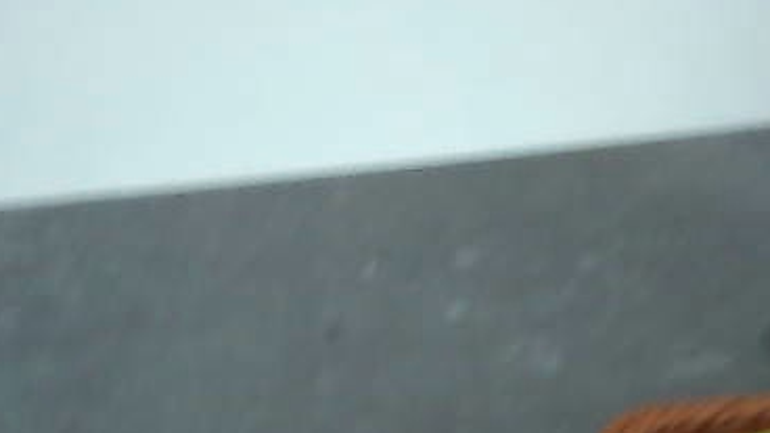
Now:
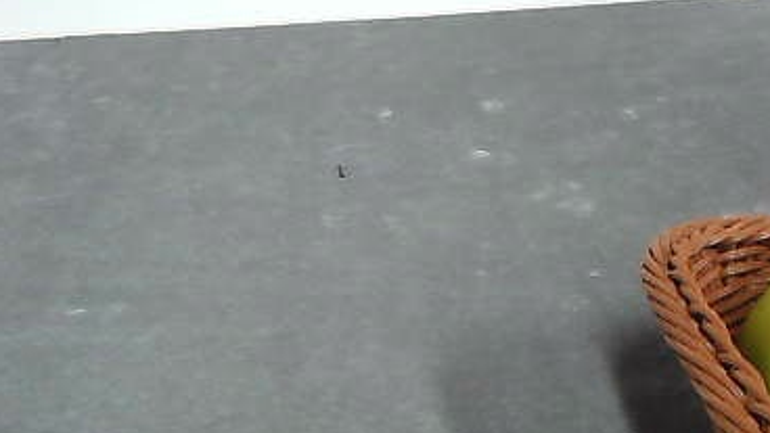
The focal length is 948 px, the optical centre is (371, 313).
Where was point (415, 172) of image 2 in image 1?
[399, 332]
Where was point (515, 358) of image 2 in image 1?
out of view
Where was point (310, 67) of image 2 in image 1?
[300, 223]
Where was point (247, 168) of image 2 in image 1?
[249, 332]
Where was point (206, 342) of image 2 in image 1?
out of view
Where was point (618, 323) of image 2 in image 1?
out of view
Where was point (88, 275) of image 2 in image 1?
out of view
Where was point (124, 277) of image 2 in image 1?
out of view
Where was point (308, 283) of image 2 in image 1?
out of view
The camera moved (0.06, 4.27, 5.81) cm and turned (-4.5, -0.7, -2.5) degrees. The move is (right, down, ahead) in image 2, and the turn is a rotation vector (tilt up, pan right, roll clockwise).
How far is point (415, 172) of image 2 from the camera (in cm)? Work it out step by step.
Same point in image 1: (399, 332)
Lens distortion: small
Without the rotation = (399, 332) rotated by (4.5, 0.7, 2.5) degrees = (411, 259)
Parallax in y = 259 - 172 = 87 px
Pixels from centre = 259 - 313 = -54 px
Depth = (focal length * move down - pixels from centre * move ahead) / parallax = (948 * 4.27 - (-54) * 5.81) / 87 = (4047.96 - (-313.74)) / 87 = 4361.7 / 87 = 50.1 cm
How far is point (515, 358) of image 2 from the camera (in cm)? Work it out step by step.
Same point in image 1: out of view, so can't triangulate
Depth by eye ~ 36.1 cm
